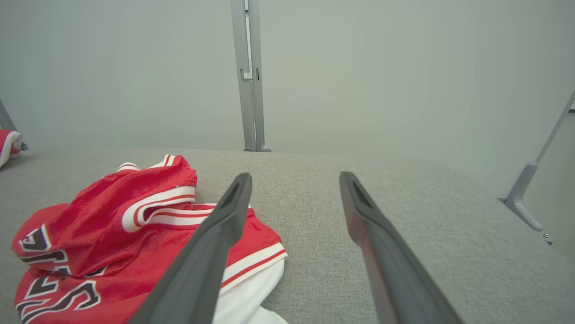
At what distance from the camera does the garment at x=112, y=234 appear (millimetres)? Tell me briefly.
I'd say 182mm.
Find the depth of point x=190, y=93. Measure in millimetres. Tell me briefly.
About 722mm.
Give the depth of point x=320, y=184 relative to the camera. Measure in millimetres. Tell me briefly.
It's 355mm away.
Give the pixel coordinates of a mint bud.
I can't answer that: there isn't a mint bud in the photo.
